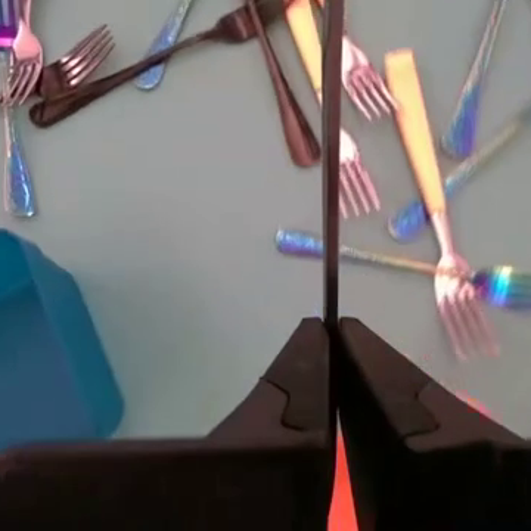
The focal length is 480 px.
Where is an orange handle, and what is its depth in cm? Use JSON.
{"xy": [400, 58], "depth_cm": 31.9}
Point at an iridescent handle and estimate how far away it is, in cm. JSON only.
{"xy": [148, 80], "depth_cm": 32.9}
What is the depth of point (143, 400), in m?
0.29
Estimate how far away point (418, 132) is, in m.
0.31
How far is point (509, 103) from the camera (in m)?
0.32
